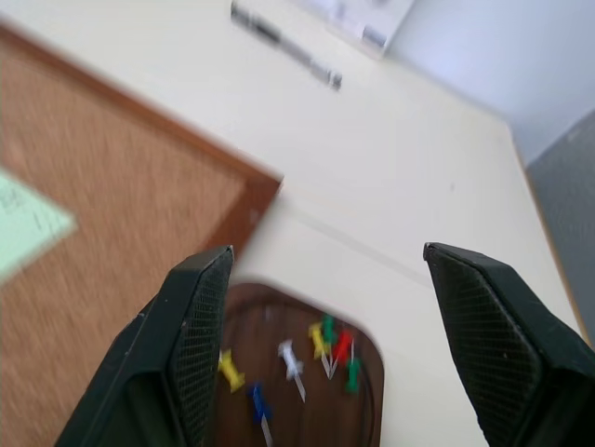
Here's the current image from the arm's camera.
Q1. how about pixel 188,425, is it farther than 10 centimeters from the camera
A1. no

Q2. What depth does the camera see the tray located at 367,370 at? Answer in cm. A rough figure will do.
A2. roughly 18 centimeters

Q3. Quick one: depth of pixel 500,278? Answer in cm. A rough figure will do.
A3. roughly 7 centimeters

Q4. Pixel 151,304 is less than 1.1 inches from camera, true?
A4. no

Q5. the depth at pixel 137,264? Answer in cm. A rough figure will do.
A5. roughly 16 centimeters

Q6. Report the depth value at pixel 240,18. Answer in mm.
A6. roughly 386 millimeters

